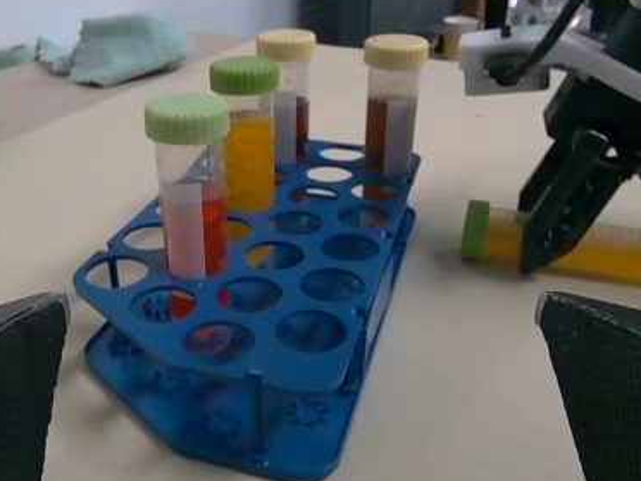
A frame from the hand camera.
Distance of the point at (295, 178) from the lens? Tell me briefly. The range from the camera to the point at (295, 178) is 15.4 inches.
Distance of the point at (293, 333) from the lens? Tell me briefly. The range from the camera to the point at (293, 333) is 10.6 inches.
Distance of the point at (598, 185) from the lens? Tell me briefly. The range from the camera to the point at (598, 185) is 13.8 inches.
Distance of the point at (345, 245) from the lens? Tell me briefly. The range from the camera to the point at (345, 245) is 13.0 inches.
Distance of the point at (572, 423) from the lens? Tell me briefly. The range from the camera to the point at (572, 423) is 3.9 inches.
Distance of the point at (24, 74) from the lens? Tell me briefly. The range from the camera to the point at (24, 74) is 29.9 inches.
